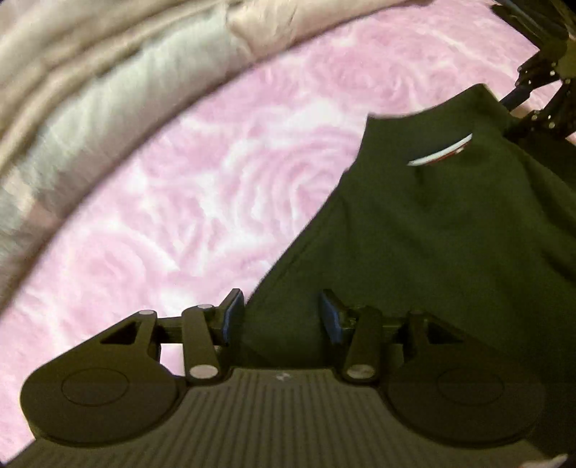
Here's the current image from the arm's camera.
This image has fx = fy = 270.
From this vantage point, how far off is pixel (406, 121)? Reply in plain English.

The camera is separated from pixel (406, 121) by 0.216 m.

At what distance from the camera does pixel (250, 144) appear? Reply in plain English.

Relative to the camera, pixel (250, 144) sits at a depth of 0.248 m.

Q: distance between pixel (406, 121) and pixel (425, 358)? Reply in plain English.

Measured point to point, pixel (406, 121) and pixel (425, 358) are 0.220 m apart.

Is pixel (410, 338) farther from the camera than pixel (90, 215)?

nope

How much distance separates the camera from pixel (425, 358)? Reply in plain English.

Pixel (425, 358) has a depth from the camera of 0.060 m.

